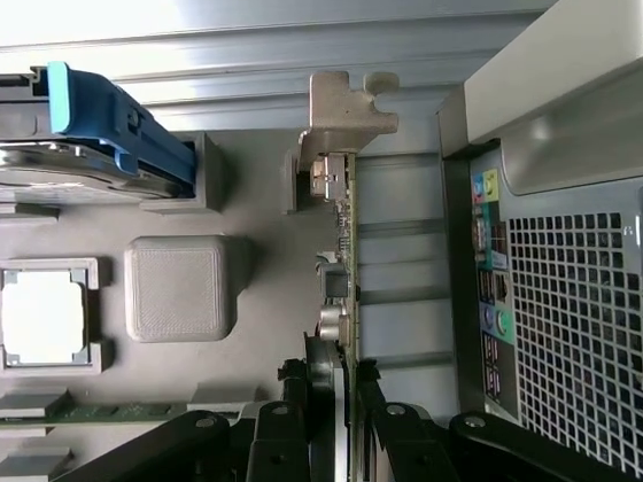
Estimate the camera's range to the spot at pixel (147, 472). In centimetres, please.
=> 8.3 centimeters
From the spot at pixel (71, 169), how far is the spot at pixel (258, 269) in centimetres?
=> 14.2 centimeters
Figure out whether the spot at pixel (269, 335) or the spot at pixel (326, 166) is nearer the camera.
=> the spot at pixel (326, 166)
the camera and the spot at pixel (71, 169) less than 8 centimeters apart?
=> no
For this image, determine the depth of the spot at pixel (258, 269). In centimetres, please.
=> 25.9 centimeters
